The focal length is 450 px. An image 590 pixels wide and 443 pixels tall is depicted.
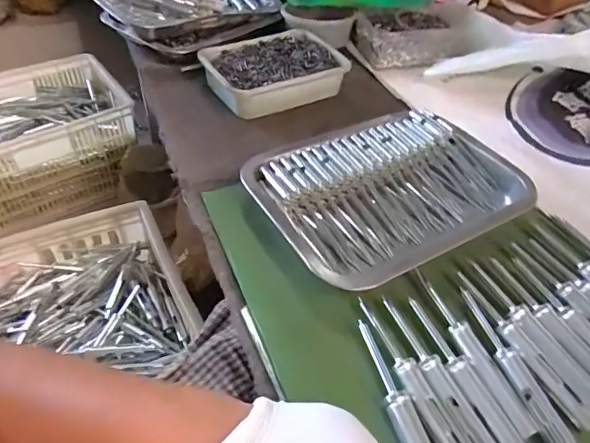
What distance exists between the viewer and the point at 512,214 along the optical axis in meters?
0.415

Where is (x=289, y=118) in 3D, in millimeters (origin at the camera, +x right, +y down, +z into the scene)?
(-7, -135, 593)

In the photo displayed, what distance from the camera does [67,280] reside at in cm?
77.4

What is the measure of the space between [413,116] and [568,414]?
326 mm

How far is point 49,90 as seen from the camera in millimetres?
1170

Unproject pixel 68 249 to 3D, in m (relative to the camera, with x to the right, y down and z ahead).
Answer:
(-0.409, 0.050, 0.821)

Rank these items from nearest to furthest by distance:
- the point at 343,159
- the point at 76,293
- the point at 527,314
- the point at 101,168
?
the point at 527,314, the point at 343,159, the point at 76,293, the point at 101,168

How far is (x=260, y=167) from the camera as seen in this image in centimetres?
44.7

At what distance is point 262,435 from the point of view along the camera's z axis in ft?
0.742

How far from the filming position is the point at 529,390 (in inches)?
12.90

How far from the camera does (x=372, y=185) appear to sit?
1.563 ft

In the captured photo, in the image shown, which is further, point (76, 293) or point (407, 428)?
point (76, 293)

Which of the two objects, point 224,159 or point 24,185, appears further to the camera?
point 24,185

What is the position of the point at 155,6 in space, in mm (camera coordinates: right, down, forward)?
(-204, -316, 667)

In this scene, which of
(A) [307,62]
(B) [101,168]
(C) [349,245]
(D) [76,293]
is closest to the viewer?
(C) [349,245]

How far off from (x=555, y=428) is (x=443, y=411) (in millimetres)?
77

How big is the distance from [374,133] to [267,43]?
225 mm

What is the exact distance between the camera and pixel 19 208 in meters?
1.073

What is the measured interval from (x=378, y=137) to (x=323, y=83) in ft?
0.444

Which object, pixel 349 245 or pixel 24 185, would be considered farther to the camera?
pixel 24 185

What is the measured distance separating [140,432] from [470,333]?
9.74 inches

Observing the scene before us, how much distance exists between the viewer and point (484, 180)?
473 mm

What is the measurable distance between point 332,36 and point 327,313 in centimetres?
45.4
